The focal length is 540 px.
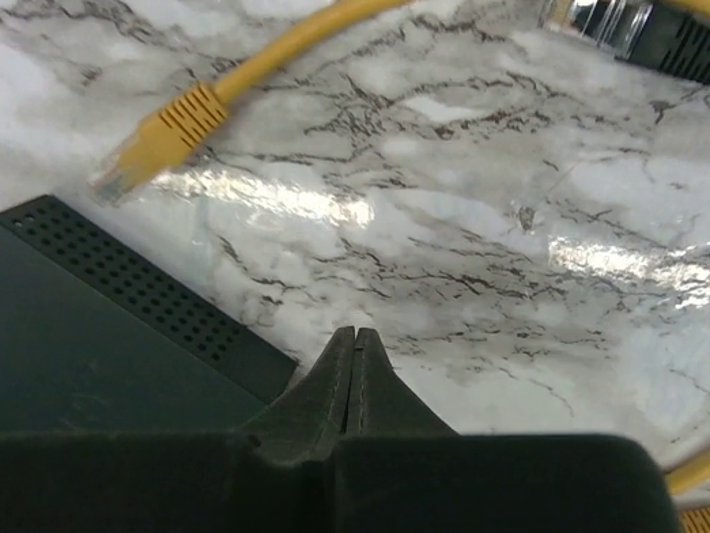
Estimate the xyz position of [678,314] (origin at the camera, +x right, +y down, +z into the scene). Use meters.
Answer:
(0.094, 0.014, 0.150)

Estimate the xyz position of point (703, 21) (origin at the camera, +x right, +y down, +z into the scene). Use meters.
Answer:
(0.079, -0.056, 0.116)

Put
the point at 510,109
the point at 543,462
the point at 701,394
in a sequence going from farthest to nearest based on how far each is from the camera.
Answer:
the point at 701,394 → the point at 510,109 → the point at 543,462

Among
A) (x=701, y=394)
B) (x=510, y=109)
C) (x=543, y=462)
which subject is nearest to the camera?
(x=543, y=462)

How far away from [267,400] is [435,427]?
0.302 feet

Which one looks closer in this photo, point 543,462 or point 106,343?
point 543,462

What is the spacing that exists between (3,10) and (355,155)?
10.8 cm

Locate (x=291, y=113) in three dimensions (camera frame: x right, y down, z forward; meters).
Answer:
(-0.018, -0.043, 0.150)

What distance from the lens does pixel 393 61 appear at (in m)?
0.139

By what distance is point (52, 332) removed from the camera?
6.63 inches

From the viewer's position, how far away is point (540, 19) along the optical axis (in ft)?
0.421

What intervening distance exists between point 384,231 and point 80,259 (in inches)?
3.58

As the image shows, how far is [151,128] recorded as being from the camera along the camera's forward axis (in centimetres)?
13.9

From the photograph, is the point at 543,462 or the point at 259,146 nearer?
the point at 543,462

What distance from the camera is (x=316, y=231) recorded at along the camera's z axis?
163mm

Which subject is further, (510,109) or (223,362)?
(223,362)

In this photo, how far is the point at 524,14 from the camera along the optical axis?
0.422 feet

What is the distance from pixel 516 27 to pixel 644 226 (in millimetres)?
63

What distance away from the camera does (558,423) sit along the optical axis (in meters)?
0.173

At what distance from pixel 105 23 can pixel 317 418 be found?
12.9cm

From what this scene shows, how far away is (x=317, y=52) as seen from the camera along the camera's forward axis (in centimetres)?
14.2

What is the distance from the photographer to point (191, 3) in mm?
144

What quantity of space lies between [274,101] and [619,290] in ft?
0.369
